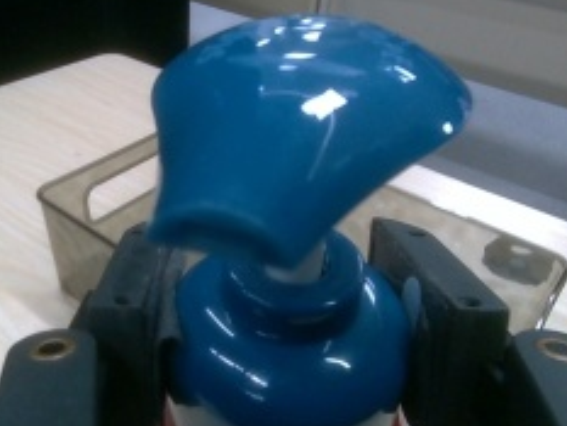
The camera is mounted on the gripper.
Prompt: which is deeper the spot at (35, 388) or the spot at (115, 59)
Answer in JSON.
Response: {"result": "spot at (115, 59)"}

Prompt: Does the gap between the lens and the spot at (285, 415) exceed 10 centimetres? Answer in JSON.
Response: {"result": false}

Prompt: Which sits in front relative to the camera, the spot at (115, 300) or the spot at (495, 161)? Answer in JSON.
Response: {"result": "spot at (115, 300)"}

